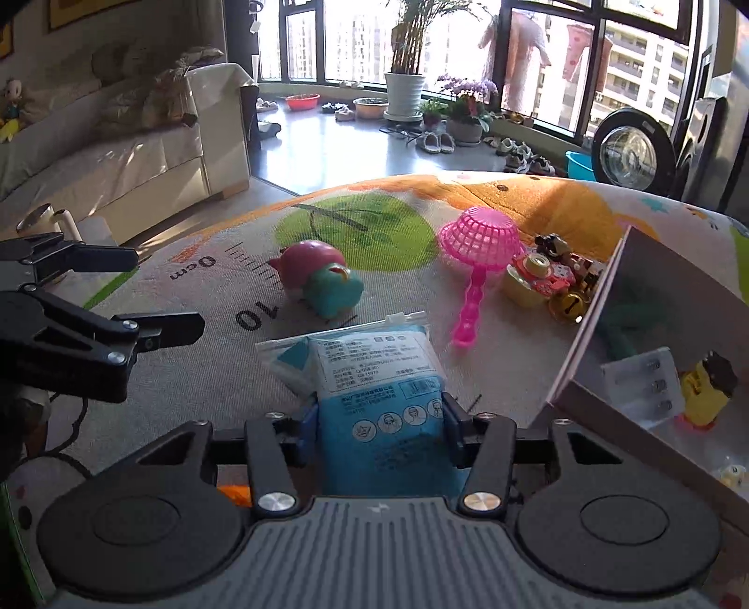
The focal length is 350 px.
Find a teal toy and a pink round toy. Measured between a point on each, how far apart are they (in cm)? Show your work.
Teal toy: pixel (334, 288), depth: about 22.5 cm
Pink round toy: pixel (297, 261), depth: about 23.2 cm
Difference across the image: about 3.3 cm
Depth difference = 23.2 - 22.5 = 0.7 cm
Total distance = sqrt(difference across the image^2 + depth difference^2) = sqrt(3.3^2 + 0.7^2) = 3.4 cm
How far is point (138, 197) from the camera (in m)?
1.065
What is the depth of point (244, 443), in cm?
8.2
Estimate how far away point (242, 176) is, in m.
1.416
